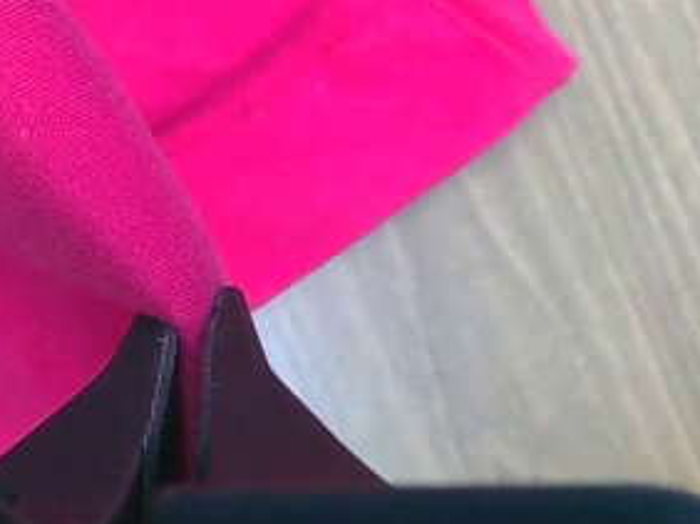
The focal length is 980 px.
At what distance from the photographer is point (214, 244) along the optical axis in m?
0.272

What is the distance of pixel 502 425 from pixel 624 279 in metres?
0.060

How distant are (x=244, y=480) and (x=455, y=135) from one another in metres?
0.222

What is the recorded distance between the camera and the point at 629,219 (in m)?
0.315

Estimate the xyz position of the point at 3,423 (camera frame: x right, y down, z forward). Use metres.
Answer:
(-0.066, 0.031, 0.183)

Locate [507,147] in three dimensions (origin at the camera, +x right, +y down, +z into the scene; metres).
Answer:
(0.047, -0.035, 0.300)

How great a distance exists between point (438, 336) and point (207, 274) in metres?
0.170

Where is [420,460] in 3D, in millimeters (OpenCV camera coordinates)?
(20, 59, 302)

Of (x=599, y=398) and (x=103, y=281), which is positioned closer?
(x=103, y=281)

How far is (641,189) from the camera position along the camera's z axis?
0.316 metres

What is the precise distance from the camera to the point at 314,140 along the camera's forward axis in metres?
0.276

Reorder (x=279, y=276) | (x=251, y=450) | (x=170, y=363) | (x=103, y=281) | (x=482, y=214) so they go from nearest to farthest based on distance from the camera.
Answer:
(x=251, y=450)
(x=170, y=363)
(x=103, y=281)
(x=279, y=276)
(x=482, y=214)

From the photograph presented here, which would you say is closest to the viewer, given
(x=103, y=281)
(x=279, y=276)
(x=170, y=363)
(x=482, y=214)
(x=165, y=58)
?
(x=170, y=363)

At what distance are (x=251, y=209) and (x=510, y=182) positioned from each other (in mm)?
81

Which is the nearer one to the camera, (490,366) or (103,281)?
(103,281)

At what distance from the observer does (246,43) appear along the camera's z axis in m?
0.265

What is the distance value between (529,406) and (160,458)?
0.781ft

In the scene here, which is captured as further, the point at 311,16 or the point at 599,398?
the point at 599,398

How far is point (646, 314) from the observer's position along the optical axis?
0.320 metres

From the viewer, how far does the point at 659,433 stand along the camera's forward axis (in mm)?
326

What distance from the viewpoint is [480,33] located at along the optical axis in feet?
0.937

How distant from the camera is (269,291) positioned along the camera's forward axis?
27.8cm
